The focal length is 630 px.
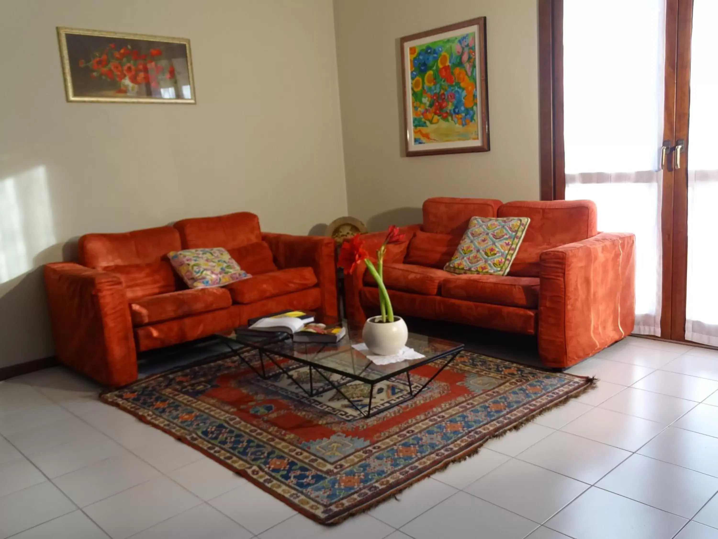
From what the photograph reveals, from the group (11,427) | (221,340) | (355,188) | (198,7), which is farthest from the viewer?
(355,188)

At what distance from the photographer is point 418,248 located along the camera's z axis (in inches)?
181

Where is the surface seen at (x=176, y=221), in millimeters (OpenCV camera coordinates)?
(-1358, -355, 4715)

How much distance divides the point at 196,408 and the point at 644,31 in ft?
10.9

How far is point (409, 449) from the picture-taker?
2.61 meters

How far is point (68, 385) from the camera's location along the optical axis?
377 cm

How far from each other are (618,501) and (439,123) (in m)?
3.38

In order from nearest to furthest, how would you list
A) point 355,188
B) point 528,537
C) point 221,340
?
point 528,537 < point 221,340 < point 355,188

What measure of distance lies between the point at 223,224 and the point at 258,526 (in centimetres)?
292

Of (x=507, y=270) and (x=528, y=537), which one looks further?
(x=507, y=270)

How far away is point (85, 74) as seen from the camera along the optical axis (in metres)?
4.24

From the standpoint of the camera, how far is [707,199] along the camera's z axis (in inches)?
143

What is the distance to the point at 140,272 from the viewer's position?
416cm

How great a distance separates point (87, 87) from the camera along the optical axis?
4.25 m

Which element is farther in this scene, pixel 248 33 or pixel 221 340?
pixel 248 33

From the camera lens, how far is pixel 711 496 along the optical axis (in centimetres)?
217

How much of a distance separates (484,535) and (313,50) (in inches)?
178

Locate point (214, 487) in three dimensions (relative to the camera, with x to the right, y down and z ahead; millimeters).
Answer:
(-555, 834, 2430)

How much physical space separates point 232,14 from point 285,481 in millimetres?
3853

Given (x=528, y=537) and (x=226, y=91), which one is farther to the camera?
(x=226, y=91)

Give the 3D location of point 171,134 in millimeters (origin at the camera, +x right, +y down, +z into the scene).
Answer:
(-1388, -999, 4691)

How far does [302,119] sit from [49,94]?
205 centimetres

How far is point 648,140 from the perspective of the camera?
3.84 m
